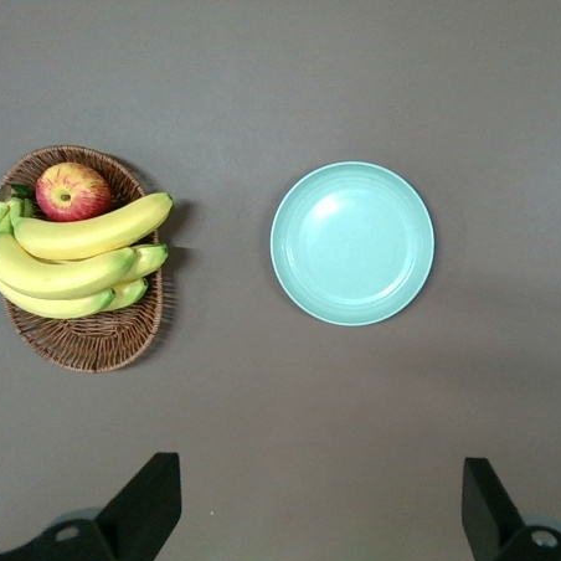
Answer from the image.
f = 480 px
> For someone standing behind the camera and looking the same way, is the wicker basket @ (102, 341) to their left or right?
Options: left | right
left
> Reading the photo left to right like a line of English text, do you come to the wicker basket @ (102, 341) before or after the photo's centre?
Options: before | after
before
